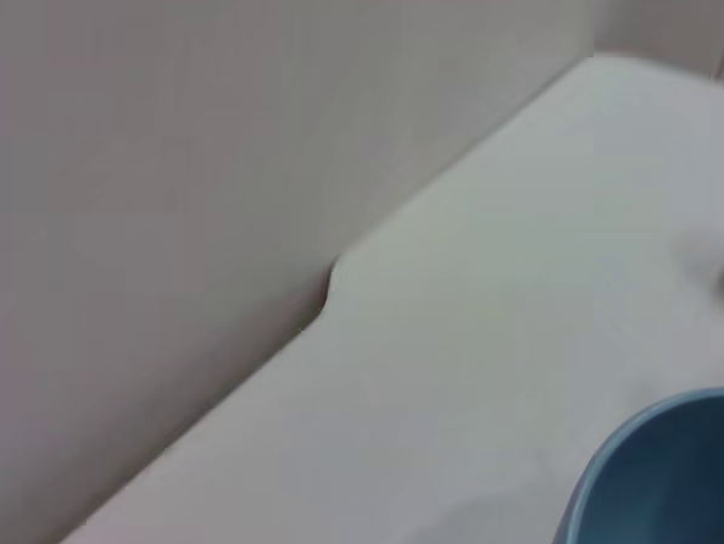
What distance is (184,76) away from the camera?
292 mm

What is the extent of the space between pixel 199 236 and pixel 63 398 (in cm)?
9.1

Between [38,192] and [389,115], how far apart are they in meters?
0.22

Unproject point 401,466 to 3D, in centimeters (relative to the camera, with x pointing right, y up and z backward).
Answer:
(1.8, -9.1, -34.7)

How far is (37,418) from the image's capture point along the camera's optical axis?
1.011 ft

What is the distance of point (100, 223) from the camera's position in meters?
0.29

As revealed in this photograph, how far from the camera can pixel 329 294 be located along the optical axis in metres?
0.43

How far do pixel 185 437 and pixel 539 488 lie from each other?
16.8 centimetres

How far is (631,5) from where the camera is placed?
0.70 metres

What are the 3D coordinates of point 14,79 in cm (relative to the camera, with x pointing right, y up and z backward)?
(-11.0, 6.1, -23.5)

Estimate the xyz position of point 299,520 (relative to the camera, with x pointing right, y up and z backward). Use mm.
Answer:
(-28, -109, -326)

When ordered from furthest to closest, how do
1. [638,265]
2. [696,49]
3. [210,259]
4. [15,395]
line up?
[696,49] > [638,265] > [210,259] > [15,395]

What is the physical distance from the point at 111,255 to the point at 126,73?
2.95 inches

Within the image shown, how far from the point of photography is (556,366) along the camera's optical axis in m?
0.40

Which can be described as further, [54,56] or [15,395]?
[15,395]

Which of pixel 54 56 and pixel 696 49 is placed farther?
pixel 696 49

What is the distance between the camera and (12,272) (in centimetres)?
26.7

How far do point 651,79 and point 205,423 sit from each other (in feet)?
1.60

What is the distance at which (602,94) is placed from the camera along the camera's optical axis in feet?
2.04

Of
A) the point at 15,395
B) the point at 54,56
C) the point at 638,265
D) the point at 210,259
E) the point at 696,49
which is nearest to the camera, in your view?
the point at 54,56

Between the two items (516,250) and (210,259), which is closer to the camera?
(210,259)

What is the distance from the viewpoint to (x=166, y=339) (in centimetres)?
35.3

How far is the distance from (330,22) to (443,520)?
9.17 inches
